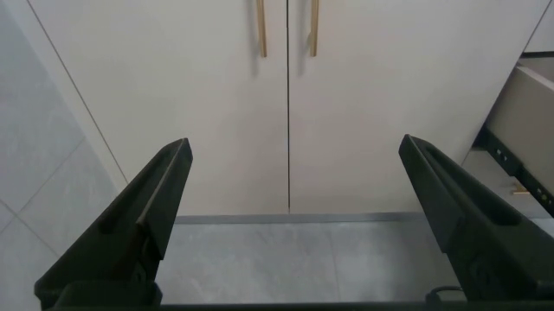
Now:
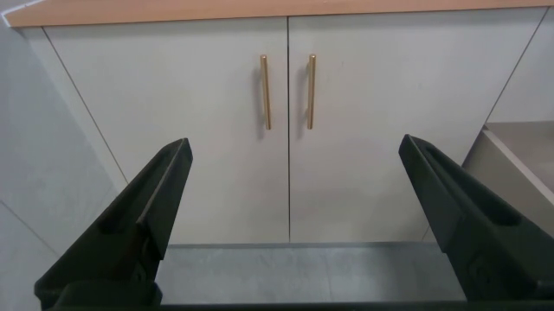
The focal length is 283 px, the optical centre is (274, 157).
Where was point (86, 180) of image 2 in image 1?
[49, 125]
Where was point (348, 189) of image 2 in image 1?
[356, 145]
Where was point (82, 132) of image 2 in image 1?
[45, 67]
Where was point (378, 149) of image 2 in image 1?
[393, 89]
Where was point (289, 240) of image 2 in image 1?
[289, 211]
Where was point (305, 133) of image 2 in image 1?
[307, 66]
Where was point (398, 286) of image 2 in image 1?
[411, 263]
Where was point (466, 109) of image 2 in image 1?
[498, 33]
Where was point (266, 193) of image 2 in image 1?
[262, 150]
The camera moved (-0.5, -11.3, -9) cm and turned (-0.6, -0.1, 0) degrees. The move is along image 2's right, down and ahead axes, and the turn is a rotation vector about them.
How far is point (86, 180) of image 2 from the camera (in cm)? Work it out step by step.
In image 1: (49, 125)
Lens distortion: small
Corrected for the turn = (49, 125) rotated by (0.6, 0.1, 0) degrees = (50, 122)
Parallax in y = 122 - 180 = -58 px
Pixels from centre = 122 - 157 = -35 px
Depth = (focal length * move down - pixels from centre * move ahead) / parallax = (283 * (-11.3) - (-35) * (-9)) / (-58) = (-3197.9 - 315) / (-58) = -3512.9 / (-58) = 60.6 cm
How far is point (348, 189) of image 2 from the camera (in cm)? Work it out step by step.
In image 1: (356, 145)
Lens distortion: small
Corrected for the turn = (356, 145) rotated by (0.6, 0.1, 0) degrees = (357, 142)
Parallax in y = 142 - 189 = -47 px
Pixels from centre = 142 - 157 = -15 px
Depth = (focal length * move down - pixels from centre * move ahead) / parallax = (283 * (-11.3) - (-15) * (-9)) / (-47) = (-3197.9 - 135) / (-47) = -3332.9 / (-47) = 70.9 cm
